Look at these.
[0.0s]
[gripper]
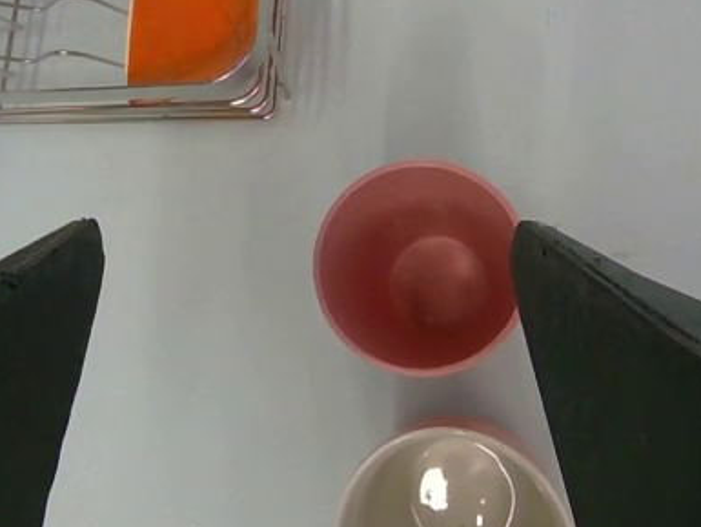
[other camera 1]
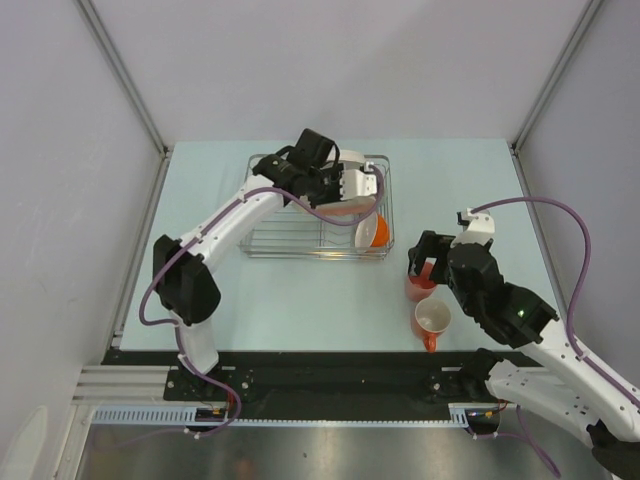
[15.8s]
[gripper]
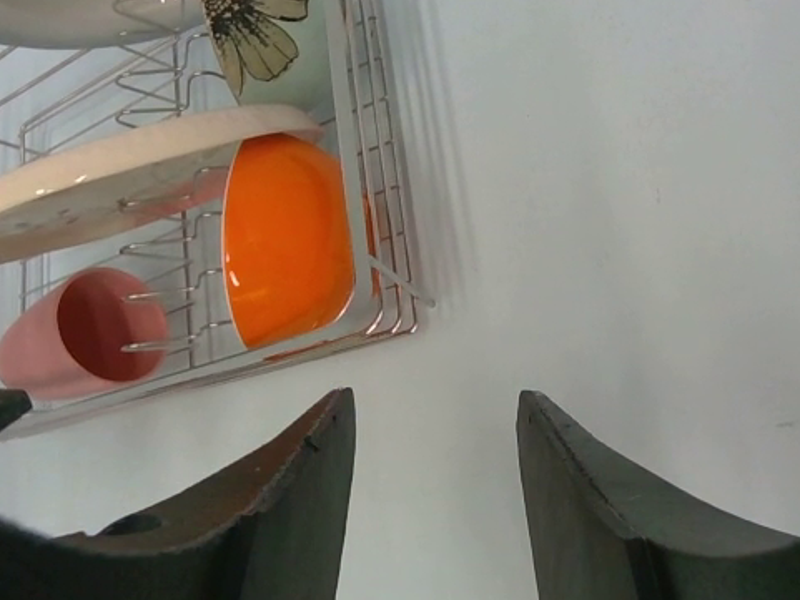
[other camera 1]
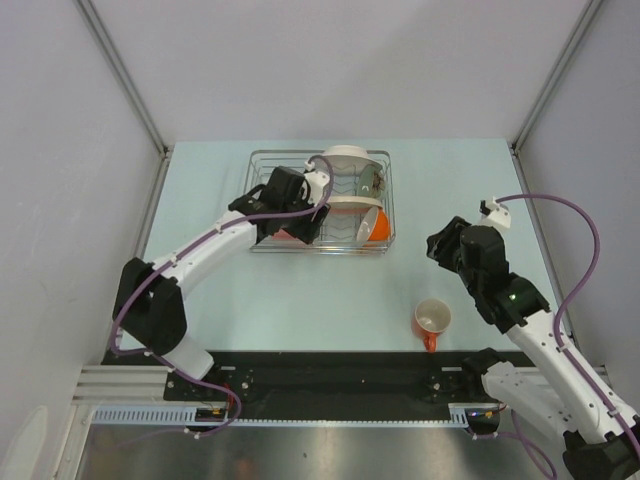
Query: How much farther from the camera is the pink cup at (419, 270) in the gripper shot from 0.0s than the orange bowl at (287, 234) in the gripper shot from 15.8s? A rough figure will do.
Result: 3 in
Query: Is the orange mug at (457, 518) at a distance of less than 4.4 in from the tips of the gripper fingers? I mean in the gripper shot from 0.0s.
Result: Nope
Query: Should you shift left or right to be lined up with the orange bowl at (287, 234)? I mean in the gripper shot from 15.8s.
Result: Left
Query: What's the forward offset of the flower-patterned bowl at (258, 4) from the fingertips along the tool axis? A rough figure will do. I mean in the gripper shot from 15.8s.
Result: 9 in
